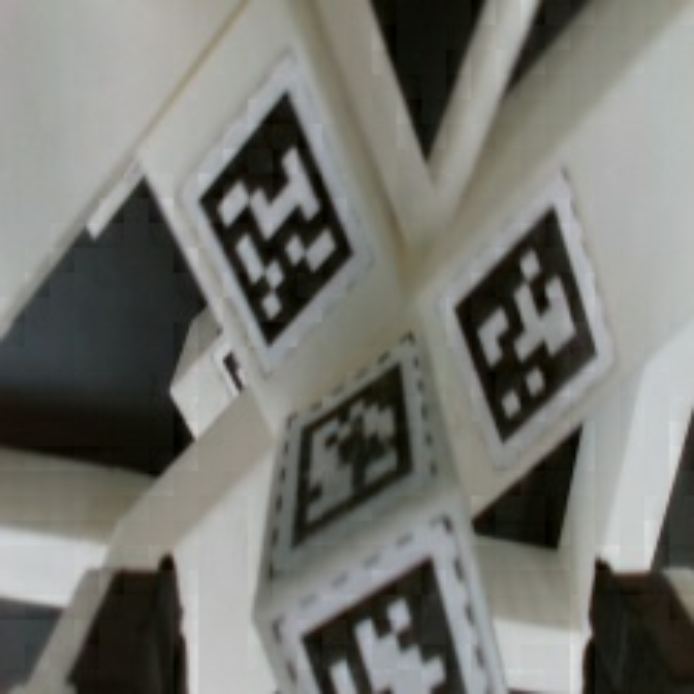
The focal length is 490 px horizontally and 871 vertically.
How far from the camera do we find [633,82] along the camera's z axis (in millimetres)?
84

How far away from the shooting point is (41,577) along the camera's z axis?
0.20 meters

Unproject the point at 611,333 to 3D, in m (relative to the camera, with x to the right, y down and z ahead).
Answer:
(0.050, -0.001, 0.095)

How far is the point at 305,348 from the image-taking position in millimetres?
96

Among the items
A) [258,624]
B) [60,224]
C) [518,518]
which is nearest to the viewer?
[258,624]

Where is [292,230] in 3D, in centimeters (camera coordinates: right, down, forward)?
(-1.1, -1.2, 9.0)

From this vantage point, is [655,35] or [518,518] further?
[518,518]

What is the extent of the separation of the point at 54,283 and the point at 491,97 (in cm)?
18.1

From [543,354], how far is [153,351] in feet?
0.53

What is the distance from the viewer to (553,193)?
0.289 ft

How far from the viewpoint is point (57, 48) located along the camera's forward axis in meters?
0.08

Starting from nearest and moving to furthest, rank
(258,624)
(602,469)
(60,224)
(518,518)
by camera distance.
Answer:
(258,624), (60,224), (602,469), (518,518)

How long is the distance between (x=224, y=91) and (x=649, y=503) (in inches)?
7.13

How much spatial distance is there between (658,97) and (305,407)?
7.1cm

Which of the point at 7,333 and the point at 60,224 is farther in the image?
the point at 7,333

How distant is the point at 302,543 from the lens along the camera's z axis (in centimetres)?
7.1

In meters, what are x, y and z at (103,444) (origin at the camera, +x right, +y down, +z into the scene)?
(-0.109, 0.025, 0.215)

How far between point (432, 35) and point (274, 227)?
10.9cm

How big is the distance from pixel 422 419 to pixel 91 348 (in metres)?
0.18

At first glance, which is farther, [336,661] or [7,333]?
[7,333]

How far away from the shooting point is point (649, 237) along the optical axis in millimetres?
90

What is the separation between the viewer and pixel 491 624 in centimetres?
6.9

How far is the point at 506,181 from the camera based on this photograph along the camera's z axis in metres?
0.09
